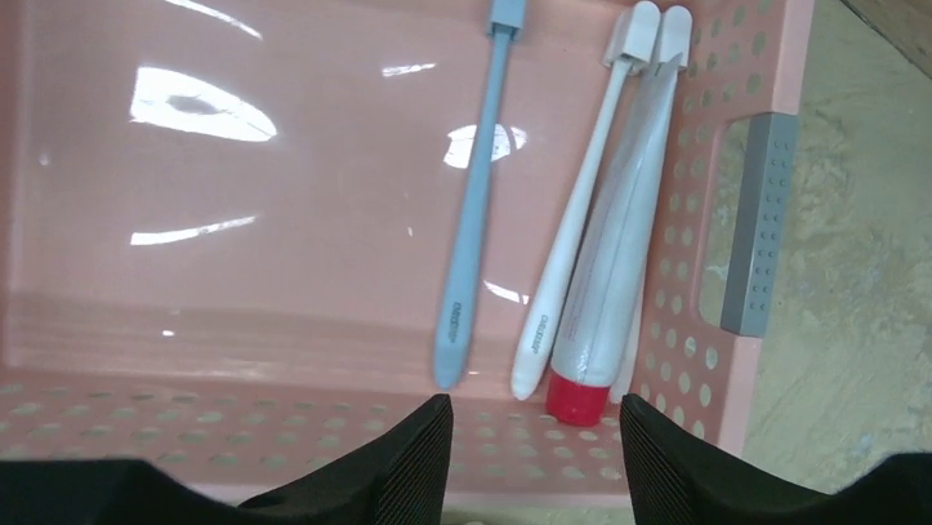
> Going 10 centimetres along the direction the fingers point: short of the pink basket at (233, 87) still? True or false?
true
> Do we move right or left to line up with the pink basket?
left
